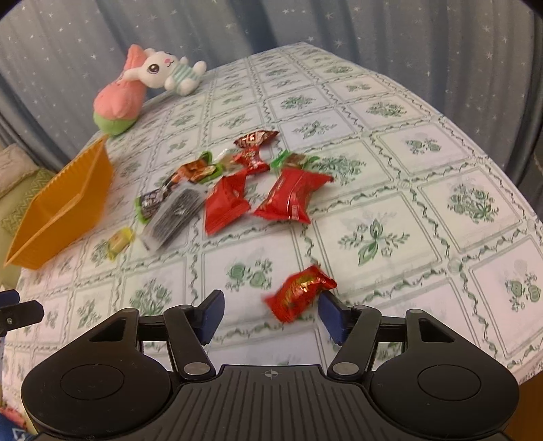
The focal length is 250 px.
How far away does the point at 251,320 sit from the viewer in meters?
0.175

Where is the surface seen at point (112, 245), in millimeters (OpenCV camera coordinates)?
(-189, 12, 261)

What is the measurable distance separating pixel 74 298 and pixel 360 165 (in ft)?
1.224

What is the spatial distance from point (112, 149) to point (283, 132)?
0.439m

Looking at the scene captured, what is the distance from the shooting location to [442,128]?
230 mm

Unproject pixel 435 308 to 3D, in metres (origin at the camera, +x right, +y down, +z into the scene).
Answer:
(0.109, 0.049, 0.137)

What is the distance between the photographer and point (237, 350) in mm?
163

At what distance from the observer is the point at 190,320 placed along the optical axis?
0.315 feet

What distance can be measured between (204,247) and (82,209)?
0.703 ft

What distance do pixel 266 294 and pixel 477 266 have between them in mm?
162

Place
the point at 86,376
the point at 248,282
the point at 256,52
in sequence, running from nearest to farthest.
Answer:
the point at 86,376, the point at 248,282, the point at 256,52

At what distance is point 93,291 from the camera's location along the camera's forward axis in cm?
24.2

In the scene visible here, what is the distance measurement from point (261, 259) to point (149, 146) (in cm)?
34.9

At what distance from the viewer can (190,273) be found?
21.6cm

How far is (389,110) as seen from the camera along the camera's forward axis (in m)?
0.276

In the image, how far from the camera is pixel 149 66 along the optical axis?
45.3cm

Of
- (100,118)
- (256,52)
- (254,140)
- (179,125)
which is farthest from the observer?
(256,52)

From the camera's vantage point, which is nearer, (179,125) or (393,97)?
(393,97)

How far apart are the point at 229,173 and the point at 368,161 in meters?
0.154

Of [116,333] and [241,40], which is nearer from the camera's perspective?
[116,333]

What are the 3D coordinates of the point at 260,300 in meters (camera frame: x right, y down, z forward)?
(-0.008, 0.048, 0.182)

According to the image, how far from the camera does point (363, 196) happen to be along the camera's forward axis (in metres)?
0.209
